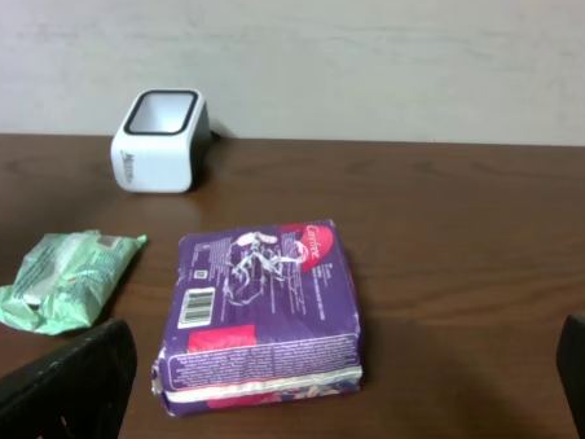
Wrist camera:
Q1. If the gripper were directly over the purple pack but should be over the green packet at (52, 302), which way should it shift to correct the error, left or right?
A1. left

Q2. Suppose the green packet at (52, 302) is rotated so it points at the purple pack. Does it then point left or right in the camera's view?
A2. right

